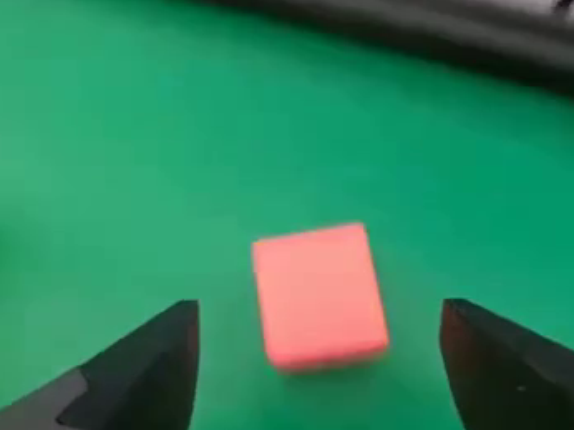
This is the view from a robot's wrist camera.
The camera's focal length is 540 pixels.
Input: How wide does the hand have to open to take the red block?
Output: 3.0 cm
Input: Guess how far the red block is from the lens.
Output: 13.3 cm
